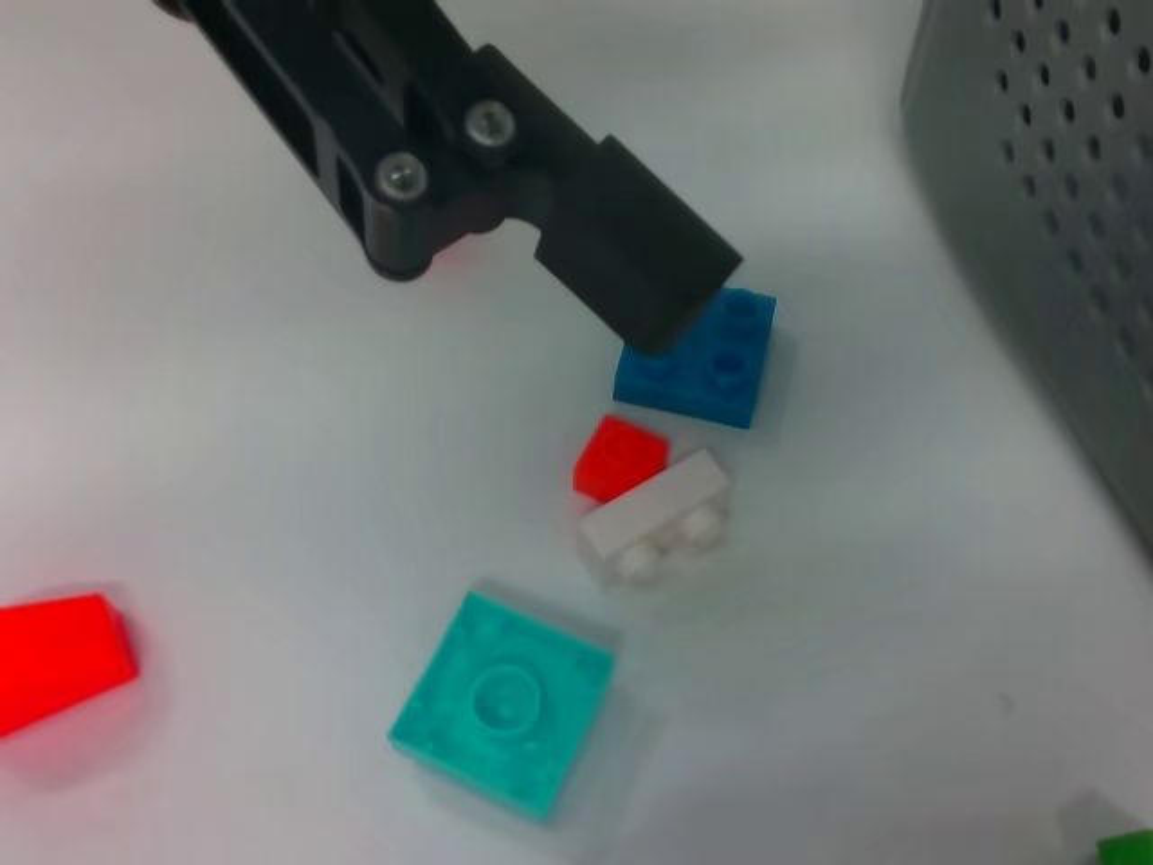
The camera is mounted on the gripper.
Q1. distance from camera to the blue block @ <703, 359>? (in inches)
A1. 9.5 in

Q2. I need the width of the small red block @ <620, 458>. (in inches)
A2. 0.6 in

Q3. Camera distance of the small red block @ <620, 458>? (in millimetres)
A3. 227 mm

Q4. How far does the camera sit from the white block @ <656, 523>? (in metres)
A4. 0.216 m

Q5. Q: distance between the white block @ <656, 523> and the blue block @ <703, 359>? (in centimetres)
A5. 4.4 cm

